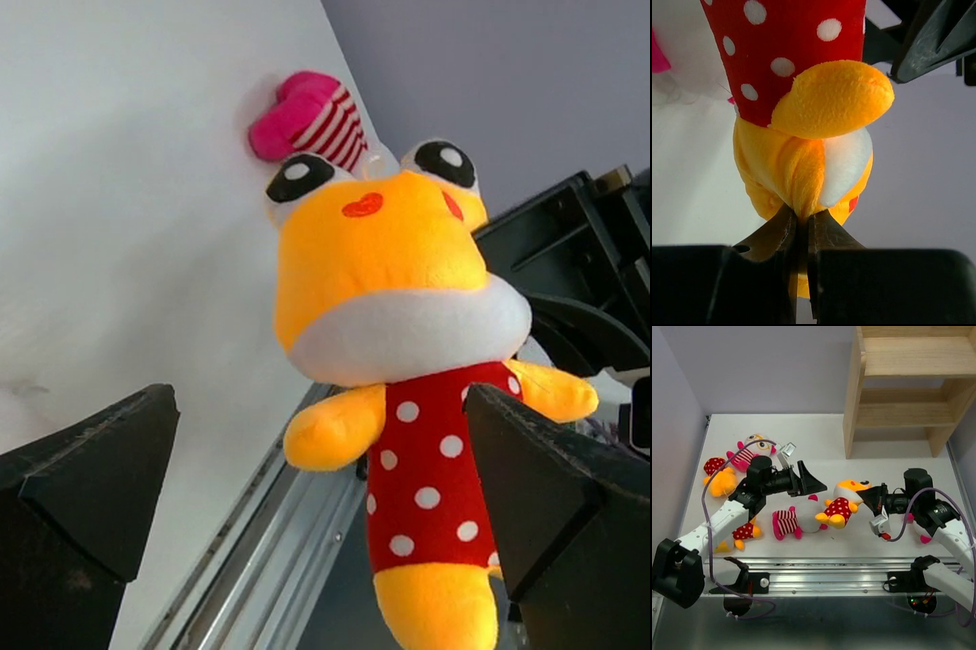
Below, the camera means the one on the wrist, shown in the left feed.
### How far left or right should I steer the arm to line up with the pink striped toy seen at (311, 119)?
Left 0.7 in.

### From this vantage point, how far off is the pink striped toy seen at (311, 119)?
Approximately 17.9 in.

